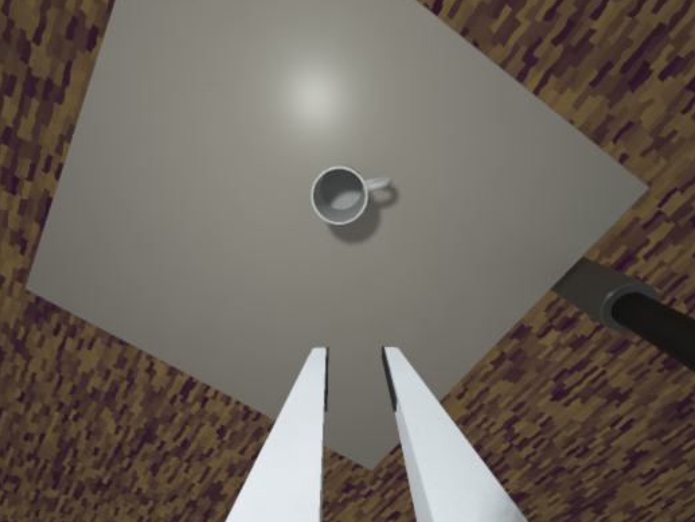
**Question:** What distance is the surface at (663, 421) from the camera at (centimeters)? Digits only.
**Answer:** 168.2

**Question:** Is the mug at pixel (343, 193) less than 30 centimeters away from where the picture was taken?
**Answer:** nope

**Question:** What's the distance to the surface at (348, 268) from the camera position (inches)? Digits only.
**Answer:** 21.7

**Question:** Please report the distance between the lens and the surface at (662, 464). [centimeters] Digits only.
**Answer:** 177.0

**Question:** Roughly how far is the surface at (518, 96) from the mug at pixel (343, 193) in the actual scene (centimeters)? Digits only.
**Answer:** 27.5

